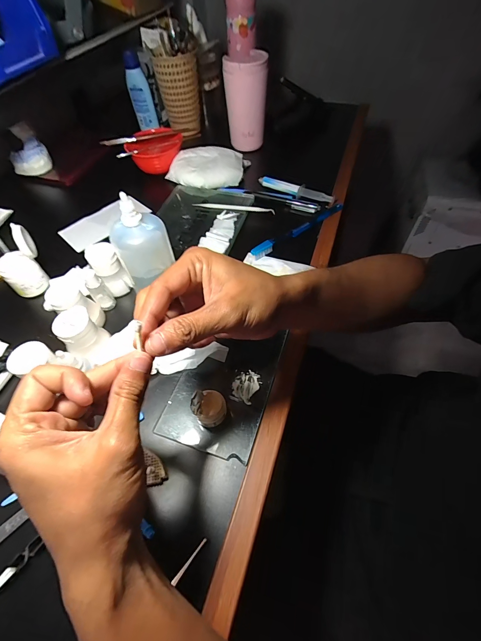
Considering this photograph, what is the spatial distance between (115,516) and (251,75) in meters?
0.643

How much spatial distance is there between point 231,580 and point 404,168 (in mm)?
1235

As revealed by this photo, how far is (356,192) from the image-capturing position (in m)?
1.123

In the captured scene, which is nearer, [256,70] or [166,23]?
[256,70]

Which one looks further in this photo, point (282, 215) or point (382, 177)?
point (382, 177)

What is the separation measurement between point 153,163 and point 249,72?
22.8cm

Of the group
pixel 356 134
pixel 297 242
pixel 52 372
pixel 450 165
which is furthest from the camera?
pixel 450 165

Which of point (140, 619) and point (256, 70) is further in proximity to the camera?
point (256, 70)

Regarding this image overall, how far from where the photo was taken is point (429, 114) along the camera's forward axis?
0.916m

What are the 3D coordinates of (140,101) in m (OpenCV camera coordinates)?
(-0.214, -0.470, 0.653)

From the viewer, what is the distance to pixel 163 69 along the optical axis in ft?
1.927

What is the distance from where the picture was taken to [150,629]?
0.166 meters

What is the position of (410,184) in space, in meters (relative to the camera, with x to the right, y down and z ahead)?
(0.623, -0.498, 1.116)

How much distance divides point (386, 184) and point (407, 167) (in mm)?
80

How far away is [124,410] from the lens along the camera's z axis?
0.614ft

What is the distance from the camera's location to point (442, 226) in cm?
101.5

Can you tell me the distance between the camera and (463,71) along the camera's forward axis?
30.58 inches

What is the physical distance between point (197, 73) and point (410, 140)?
0.717 metres

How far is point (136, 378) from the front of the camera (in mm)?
201

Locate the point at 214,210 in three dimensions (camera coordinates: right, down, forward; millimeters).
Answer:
(-44, -187, 515)

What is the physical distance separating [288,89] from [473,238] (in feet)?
2.702

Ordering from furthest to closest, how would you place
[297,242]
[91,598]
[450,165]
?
[450,165], [297,242], [91,598]

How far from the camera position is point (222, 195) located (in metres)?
0.549
